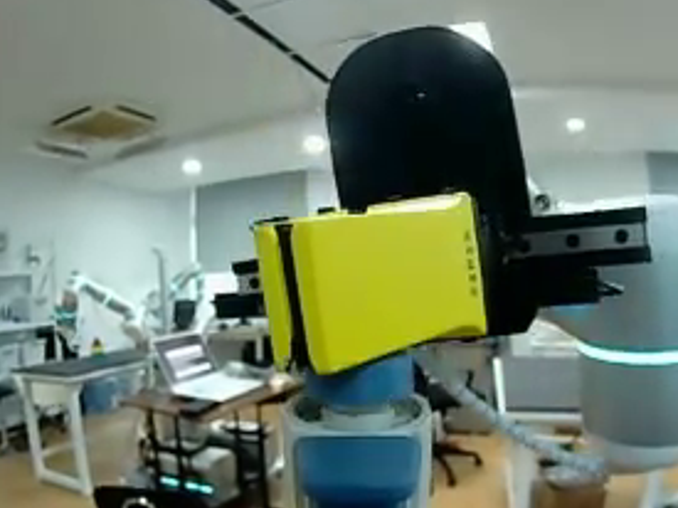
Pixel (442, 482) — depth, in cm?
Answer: 282.2 cm
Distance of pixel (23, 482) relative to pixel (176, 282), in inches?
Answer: 69.1 in
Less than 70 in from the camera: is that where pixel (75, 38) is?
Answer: No
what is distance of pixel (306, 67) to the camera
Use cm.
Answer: 334.7 cm
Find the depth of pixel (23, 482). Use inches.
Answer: 109.3 in
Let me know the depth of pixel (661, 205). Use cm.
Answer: 25.7 cm
